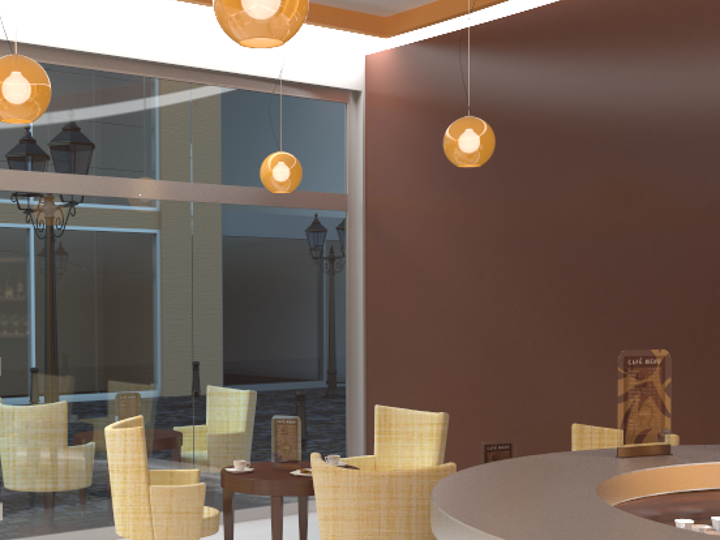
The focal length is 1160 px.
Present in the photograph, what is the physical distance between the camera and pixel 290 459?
7.14 metres

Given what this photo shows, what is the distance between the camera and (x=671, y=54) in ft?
24.4

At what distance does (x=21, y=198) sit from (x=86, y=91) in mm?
937

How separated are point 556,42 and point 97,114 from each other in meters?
3.27

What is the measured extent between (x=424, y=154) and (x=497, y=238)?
1048mm

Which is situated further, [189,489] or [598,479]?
[189,489]

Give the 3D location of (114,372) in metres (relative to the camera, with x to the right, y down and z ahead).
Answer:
(-1.79, 0.74, 8.28)

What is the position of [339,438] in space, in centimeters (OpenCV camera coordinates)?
(-17, 142, 967)

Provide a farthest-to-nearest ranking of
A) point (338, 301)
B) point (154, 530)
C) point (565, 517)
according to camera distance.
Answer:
point (338, 301) → point (154, 530) → point (565, 517)

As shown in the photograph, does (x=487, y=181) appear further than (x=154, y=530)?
Yes

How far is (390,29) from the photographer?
937 cm

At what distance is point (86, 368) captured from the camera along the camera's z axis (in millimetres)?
8145

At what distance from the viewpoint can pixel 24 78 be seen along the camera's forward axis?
4.85 meters

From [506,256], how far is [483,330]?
1.95 ft

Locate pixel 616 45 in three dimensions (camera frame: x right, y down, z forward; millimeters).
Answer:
(1662, -1460, 7818)

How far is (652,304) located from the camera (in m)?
7.50

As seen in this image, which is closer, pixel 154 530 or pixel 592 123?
pixel 154 530

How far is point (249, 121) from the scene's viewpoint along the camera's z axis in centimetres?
916

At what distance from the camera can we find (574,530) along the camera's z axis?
9.93 feet

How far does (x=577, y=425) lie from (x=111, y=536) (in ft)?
11.7

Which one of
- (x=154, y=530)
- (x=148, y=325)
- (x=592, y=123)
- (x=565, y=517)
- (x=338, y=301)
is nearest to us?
(x=565, y=517)

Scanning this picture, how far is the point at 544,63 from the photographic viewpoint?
27.4ft

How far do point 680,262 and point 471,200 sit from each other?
6.53 ft
